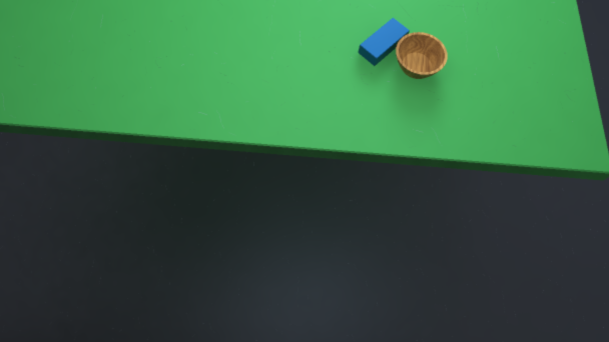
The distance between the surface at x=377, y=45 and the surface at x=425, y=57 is 3 inches.
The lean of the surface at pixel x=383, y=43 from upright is 89°.
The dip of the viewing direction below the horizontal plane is 67°.
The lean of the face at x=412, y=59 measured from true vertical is 89°.
